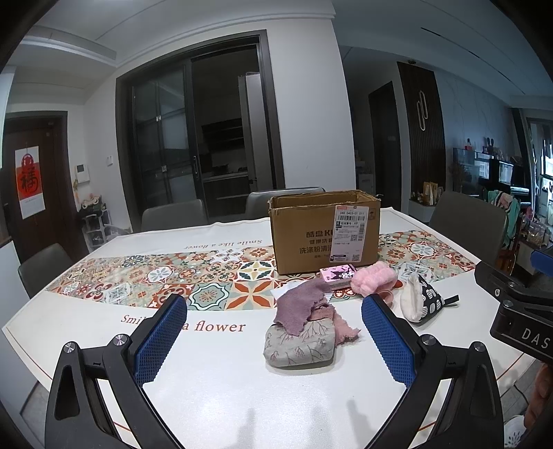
Question: At what distance from the camera does the surface at <257, 144> appear?
Answer: 1.71 m

Question: At what distance from the camera does the surface at <440, 153> appear?
Answer: 2.09 m

Question: At what distance from the camera does the surface at <406, 170> appear?
Answer: 2.34 m

Question: At what distance from the camera does the surface at <321, 373> appear?
Answer: 0.22 m

Question: At what distance from the camera does the surface at <359, 63> appear?
Answer: 2.10 m

Question: At what distance from the camera does the surface at <221, 254> appear?
Answer: 0.61 m

Question: Less than 0.6 m from the camera: is that where the surface at <367, 289> is? Write 1 for yes and 0 for no.
Answer: 1

